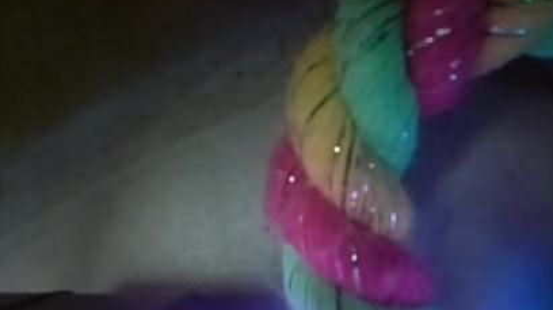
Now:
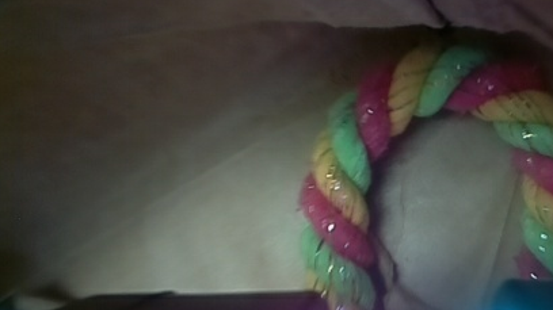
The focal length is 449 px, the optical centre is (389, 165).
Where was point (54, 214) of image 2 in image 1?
out of view
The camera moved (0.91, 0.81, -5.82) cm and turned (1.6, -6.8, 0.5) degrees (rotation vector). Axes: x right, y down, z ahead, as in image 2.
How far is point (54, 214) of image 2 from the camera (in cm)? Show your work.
Match in image 1: out of view, so can't triangulate
Depth by eye ≈ 13.7 cm
